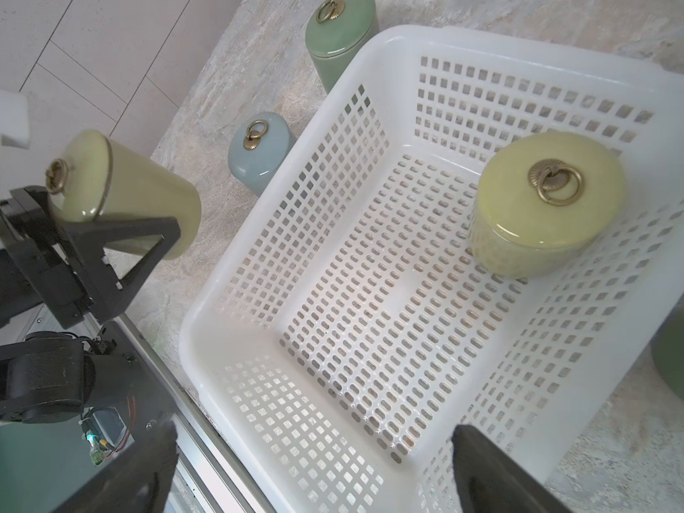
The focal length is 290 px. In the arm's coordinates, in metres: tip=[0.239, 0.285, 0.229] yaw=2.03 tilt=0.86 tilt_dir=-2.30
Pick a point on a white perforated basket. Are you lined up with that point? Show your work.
White perforated basket: at (355, 340)
Where the gripper would land if it went straight down: (403, 391)
Gap right in the image ~ -0.049 m
Gap up in the image ~ 0.047 m
Image right, in the arm's axes = (cos(yaw), sin(yaw)) = (cos(2.03), sin(2.03)) = (-0.443, 0.896)
Image up, in the arm's axes = (-sin(yaw), cos(yaw)) = (-0.896, -0.443)
Move = gap right * image right + gap up * image up = -0.049 * (-0.443, 0.896) + 0.047 * (-0.896, -0.443) = (-0.020, -0.065) m
Goal = tip + move = (0.239, 0.285) + (-0.020, -0.065) = (0.219, 0.220) m
Length of the move = sqrt((-0.020)**2 + (-0.065)**2) = 0.068 m
Lined up (within 0.02 m)? 0.068 >= 0.02, so no
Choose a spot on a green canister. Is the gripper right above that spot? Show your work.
Green canister: at (343, 24)
Where the gripper would land if it went straight down: (403, 391)
Gap right in the image ~ -0.017 m
Gap up in the image ~ 0.340 m
Image right, in the arm's axes = (cos(yaw), sin(yaw)) = (cos(2.03), sin(2.03)) = (-0.443, 0.896)
Image up, in the arm's axes = (-sin(yaw), cos(yaw)) = (-0.896, -0.443)
Move = gap right * image right + gap up * image up = -0.017 * (-0.443, 0.896) + 0.340 * (-0.896, -0.443) = (-0.297, -0.166) m
Goal = tip + move = (0.239, 0.285) + (-0.297, -0.166) = (-0.058, 0.119) m
Length of the move = sqrt((-0.297)**2 + (-0.166)**2) = 0.340 m
Lined up (within 0.02 m)? 0.340 >= 0.02, so no
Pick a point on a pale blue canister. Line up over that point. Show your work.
Pale blue canister: at (263, 141)
Where the gripper would land if it went straight down: (403, 391)
Gap right in the image ~ -0.115 m
Gap up in the image ~ 0.240 m
Image right, in the arm's axes = (cos(yaw), sin(yaw)) = (cos(2.03), sin(2.03)) = (-0.443, 0.896)
Image up, in the arm's axes = (-sin(yaw), cos(yaw)) = (-0.896, -0.443)
Move = gap right * image right + gap up * image up = -0.115 * (-0.443, 0.896) + 0.240 * (-0.896, -0.443) = (-0.164, -0.209) m
Goal = tip + move = (0.239, 0.285) + (-0.164, -0.209) = (0.075, 0.076) m
Length of the move = sqrt((-0.164)**2 + (-0.209)**2) = 0.266 m
Lined up before moving (within 0.02 m)? 0.266 >= 0.02, so no
